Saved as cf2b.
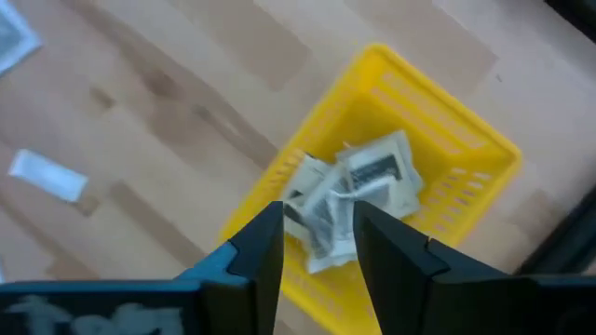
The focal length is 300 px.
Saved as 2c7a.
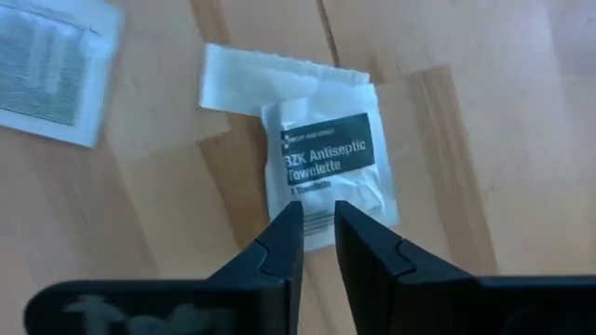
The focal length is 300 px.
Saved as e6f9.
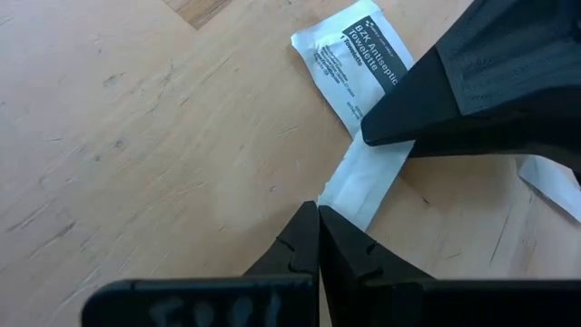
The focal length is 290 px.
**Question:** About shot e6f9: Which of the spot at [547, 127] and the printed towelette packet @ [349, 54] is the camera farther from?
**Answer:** The printed towelette packet @ [349, 54] lies farther out.

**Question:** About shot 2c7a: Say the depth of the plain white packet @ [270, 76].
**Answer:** Looks like 4 in.

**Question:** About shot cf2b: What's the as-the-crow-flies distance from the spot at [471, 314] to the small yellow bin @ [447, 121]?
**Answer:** Best guess: 6 in.

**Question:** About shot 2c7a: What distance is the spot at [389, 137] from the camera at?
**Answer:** Depth: 5 in.

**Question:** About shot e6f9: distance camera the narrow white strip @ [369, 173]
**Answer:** 5 in or so.

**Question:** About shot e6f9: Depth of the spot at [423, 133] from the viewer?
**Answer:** Somewhere near 4 in.

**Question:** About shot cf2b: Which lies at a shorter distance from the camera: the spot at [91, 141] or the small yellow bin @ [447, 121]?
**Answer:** The closer one is the small yellow bin @ [447, 121].

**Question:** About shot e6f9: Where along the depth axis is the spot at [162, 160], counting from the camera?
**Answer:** About 4 in.

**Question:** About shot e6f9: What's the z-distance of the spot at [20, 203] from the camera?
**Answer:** Somewhere near 3 in.

